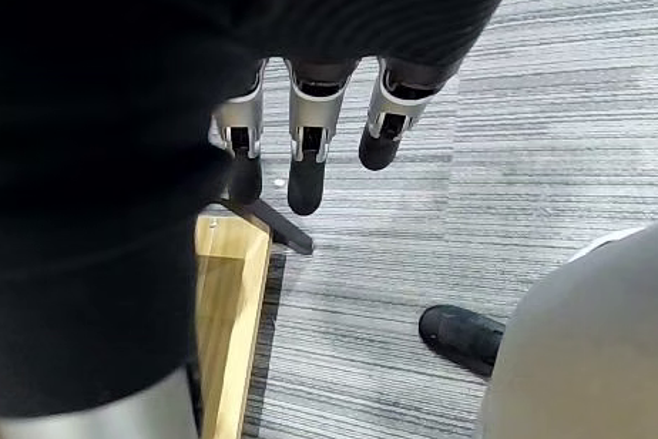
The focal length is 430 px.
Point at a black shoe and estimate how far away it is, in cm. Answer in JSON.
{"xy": [465, 335], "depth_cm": 50.7}
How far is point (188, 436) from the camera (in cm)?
6.6
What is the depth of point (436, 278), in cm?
55.6
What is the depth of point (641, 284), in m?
0.112
